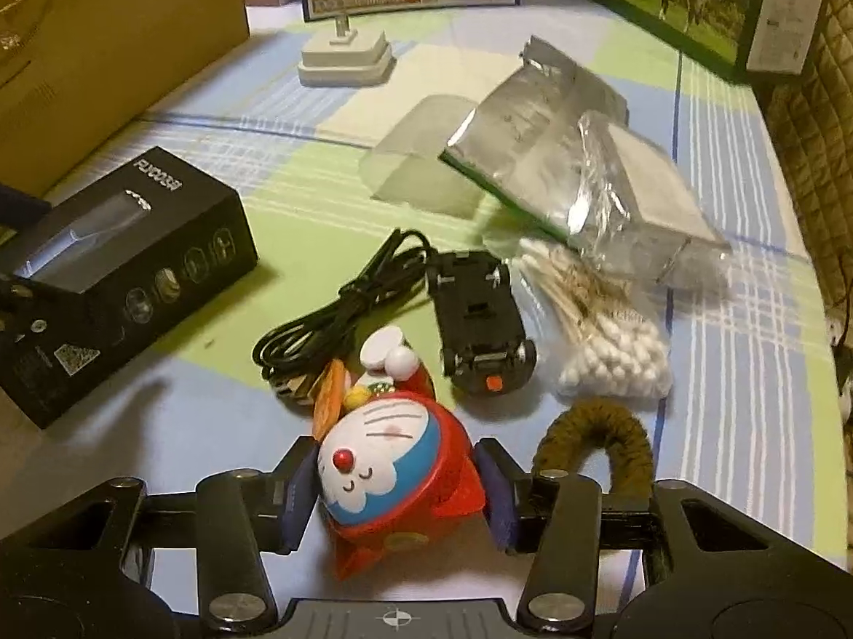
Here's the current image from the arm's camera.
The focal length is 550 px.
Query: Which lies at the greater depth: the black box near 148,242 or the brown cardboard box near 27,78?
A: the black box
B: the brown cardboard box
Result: B
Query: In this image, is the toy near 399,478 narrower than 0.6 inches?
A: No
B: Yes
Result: A
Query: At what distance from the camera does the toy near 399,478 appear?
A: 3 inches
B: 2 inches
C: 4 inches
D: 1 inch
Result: C
